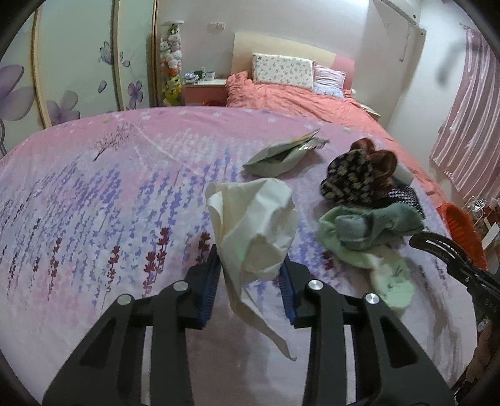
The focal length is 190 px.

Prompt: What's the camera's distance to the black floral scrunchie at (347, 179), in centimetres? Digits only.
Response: 18.5

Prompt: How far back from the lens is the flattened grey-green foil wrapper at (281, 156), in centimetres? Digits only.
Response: 23.3

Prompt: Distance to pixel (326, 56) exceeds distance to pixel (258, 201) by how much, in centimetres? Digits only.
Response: 148.8

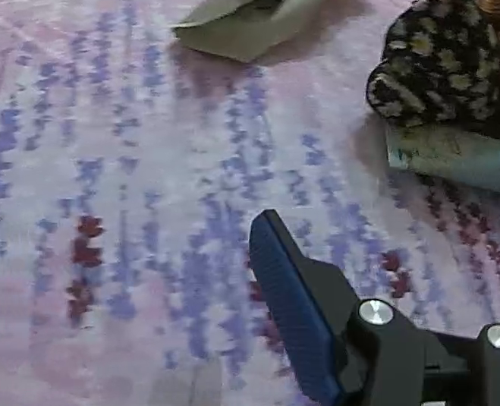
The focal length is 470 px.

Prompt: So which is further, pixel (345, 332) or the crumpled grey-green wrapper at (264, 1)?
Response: crumpled grey-green wrapper at (264, 1)

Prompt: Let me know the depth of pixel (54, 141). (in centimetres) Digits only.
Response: 16.5

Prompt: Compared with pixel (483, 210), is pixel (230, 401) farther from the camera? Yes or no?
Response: No

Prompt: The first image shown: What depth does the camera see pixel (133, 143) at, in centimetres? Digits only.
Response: 25.9

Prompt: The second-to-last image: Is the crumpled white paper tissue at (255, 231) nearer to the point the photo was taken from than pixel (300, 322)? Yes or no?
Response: No

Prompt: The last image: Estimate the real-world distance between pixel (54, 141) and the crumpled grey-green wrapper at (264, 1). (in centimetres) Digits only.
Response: 11.8

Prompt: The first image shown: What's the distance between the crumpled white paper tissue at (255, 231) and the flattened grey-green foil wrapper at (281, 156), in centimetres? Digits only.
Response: 16.7

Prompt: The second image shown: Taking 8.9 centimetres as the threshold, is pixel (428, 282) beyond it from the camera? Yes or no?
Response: Yes

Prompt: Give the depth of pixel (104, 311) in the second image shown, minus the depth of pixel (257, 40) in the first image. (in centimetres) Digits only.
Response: -131.7

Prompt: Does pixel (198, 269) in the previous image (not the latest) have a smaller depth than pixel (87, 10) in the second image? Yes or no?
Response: Yes

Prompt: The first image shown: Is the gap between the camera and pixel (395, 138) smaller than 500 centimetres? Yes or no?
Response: Yes

